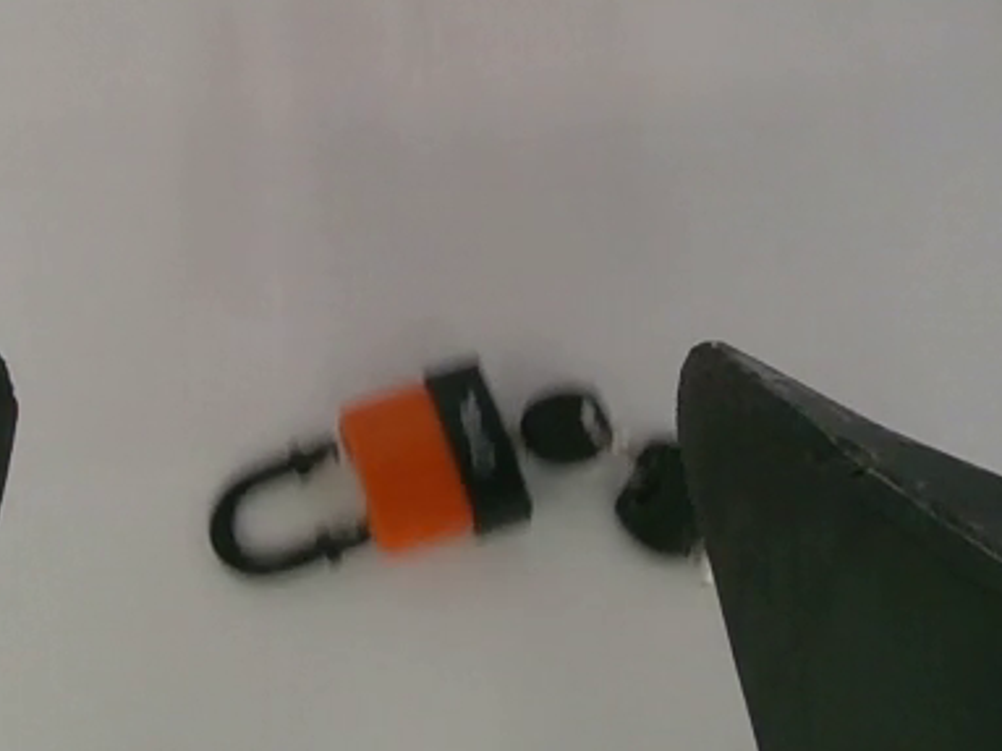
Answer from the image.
From this photo, how wide is the lock? In centimetres, please.
=> Looks like 3.6 cm.
how long the lock is? In centimetres, please.
=> Approximately 8.5 cm.
